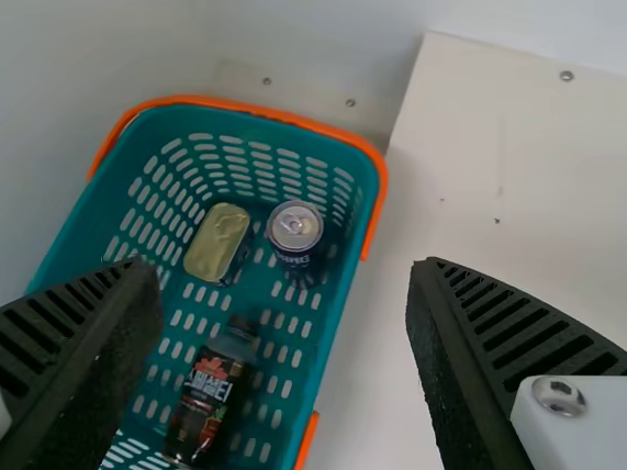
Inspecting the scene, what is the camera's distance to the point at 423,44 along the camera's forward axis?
512 millimetres

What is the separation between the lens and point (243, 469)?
0.475 metres

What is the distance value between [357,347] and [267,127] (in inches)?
9.33

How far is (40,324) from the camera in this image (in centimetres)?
8.6

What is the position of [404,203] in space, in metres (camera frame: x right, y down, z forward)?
(0.094, -0.032, 0.442)

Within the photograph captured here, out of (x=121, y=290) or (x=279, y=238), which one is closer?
(x=121, y=290)

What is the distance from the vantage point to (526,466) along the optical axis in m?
0.062

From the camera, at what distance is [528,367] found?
7.8cm

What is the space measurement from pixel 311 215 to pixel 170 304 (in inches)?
9.76

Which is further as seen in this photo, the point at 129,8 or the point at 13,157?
the point at 129,8

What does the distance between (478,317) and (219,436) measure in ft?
1.403

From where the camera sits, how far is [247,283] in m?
0.561

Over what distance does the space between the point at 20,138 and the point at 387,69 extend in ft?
1.498

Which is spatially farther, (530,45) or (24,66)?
(530,45)

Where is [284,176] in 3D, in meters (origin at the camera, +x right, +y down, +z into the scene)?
(-0.034, -0.070, 0.514)

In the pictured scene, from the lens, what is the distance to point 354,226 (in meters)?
0.407

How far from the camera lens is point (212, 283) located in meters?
0.540

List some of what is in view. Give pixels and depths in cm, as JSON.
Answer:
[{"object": "basket", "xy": [335, 314], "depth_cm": 33.8}]
